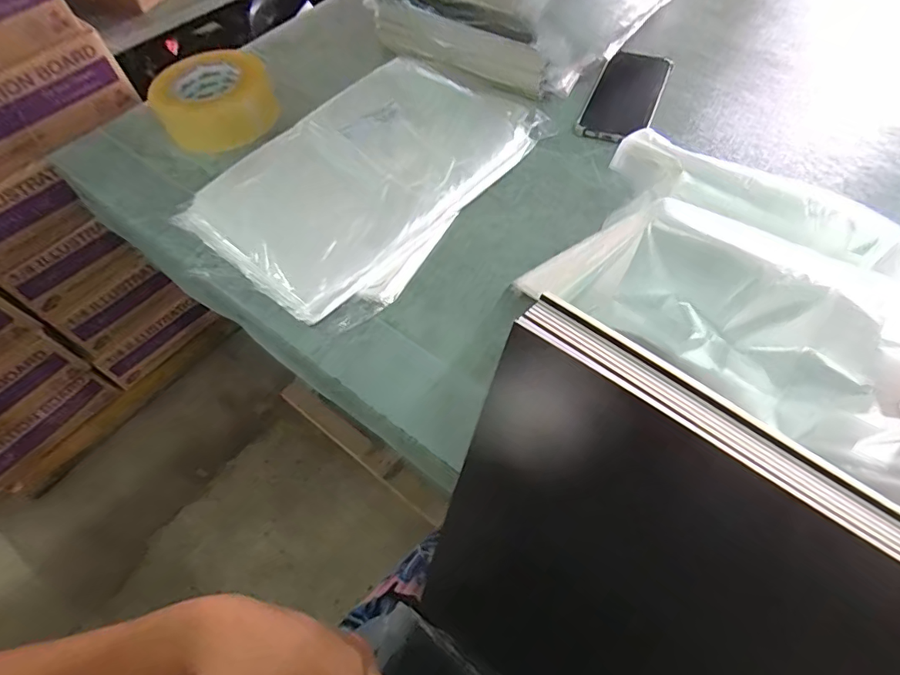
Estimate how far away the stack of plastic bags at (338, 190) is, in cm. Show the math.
Edge pixels: (489, 89), (285, 311)
Physical size parallel to the image plane ≈ 32.5 cm
Size in pixels = √((489 − 285)² + (311 − 89)²) = 301 px
Focal length ≈ 500 px
Depth = focal length × physical size ÷ size in pixels = 500 × 32.5 ÷ 301 = 54.0 cm
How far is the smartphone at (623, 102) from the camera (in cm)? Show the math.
Edge pixels: (642, 54), (605, 141)
Physical size parallel to the image plane ≈ 11.6 cm
Size in pixels = √((642 − 605)² + (141 − 54)²) = 95 px
Depth = focal length × physical size ÷ size in pixels = 500 × 11.6 ÷ 95 = 61.1 cm
